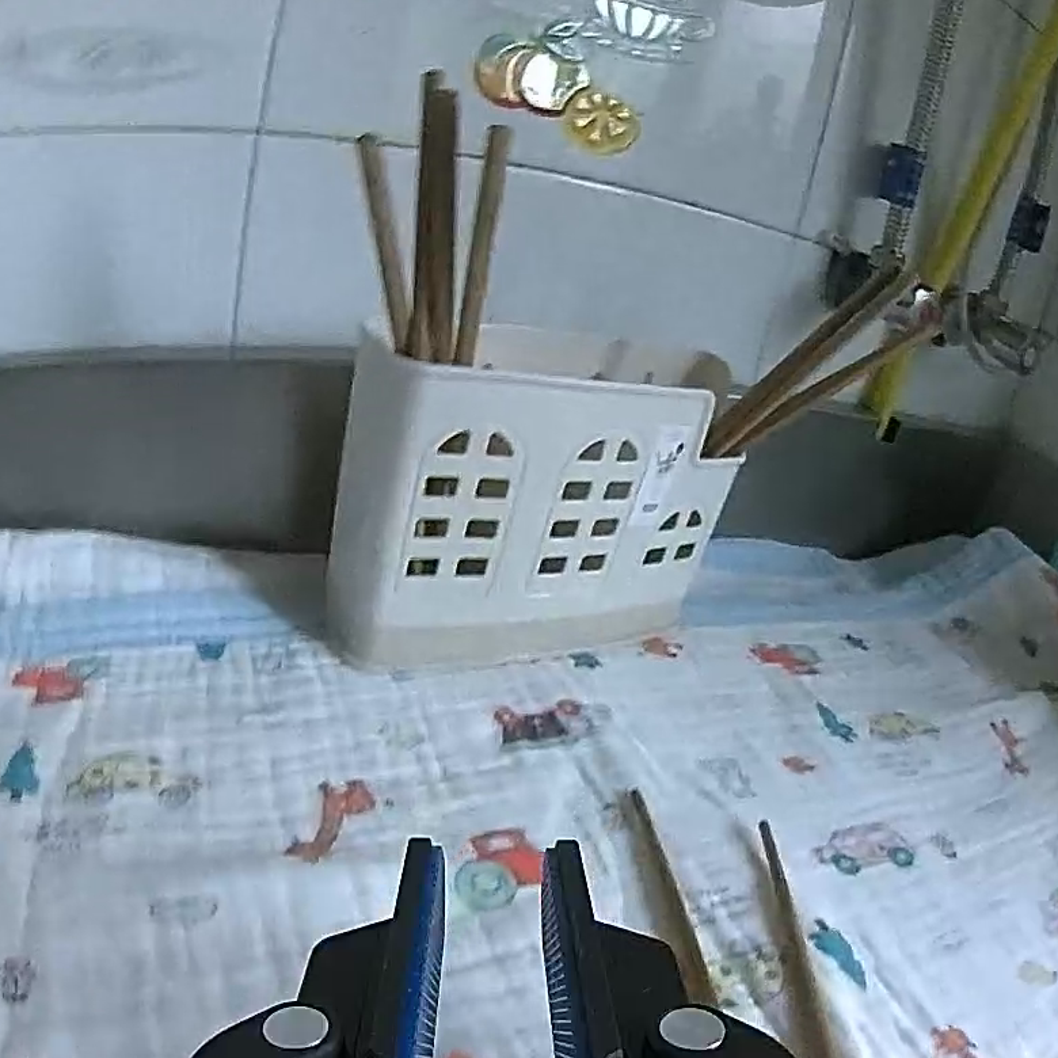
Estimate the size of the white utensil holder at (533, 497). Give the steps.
Real size ≈ 15.4 cm
Edge pixels: (518, 657), (555, 331)
Apparent size = sqrt((555 - 518)^2 + (657 - 331)^2) = 328 px
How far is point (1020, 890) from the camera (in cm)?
31.9
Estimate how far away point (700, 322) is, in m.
0.467
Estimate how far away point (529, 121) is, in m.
0.358
